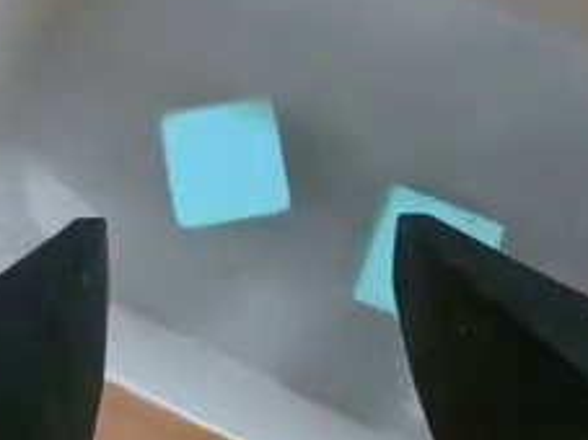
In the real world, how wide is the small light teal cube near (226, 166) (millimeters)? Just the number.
29
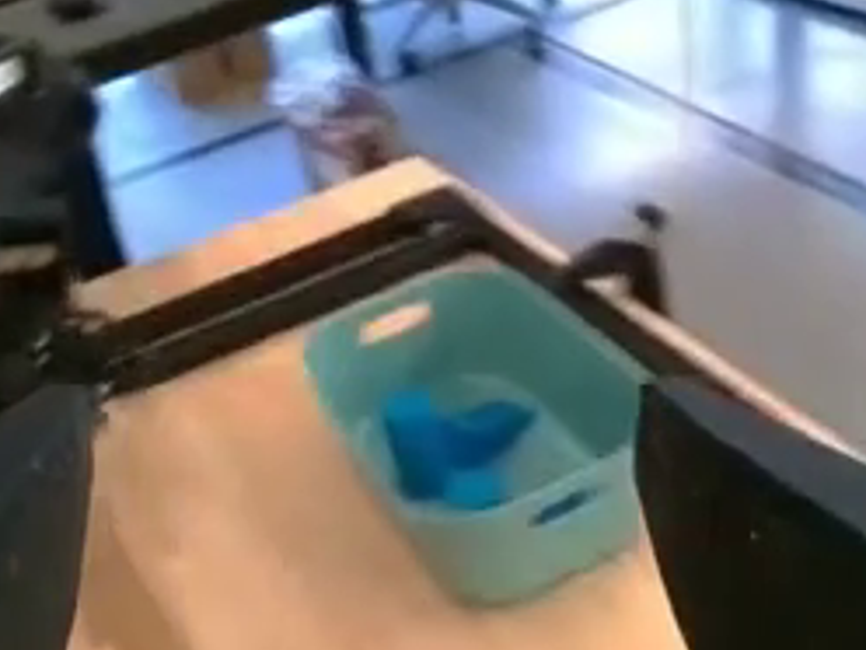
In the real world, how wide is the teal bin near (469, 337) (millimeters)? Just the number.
164
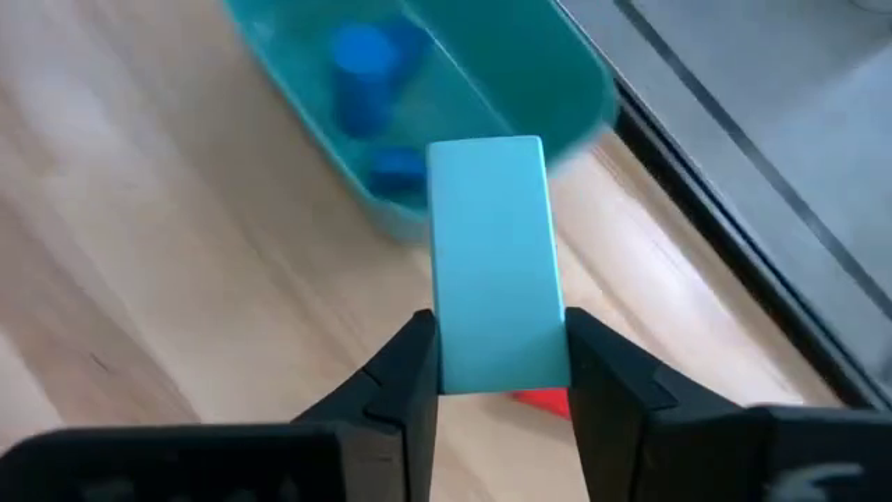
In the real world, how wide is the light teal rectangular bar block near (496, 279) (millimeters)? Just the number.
27
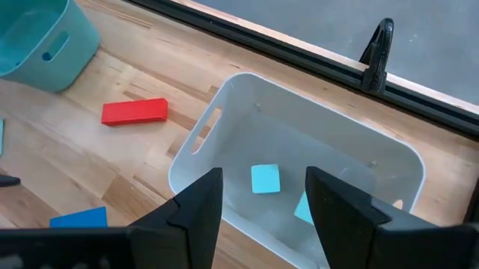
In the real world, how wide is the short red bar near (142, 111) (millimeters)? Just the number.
32
